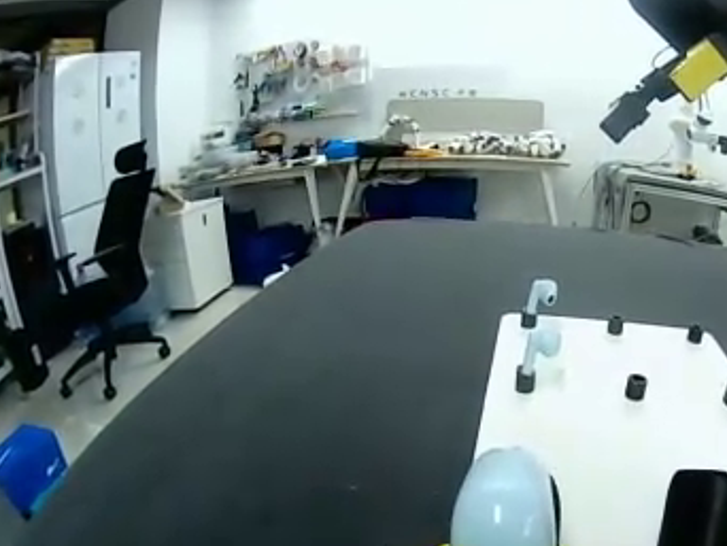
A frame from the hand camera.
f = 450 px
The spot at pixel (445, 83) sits 2.91 m from the camera.
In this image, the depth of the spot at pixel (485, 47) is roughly 2.76 m.
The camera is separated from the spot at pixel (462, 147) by 2.69 m.
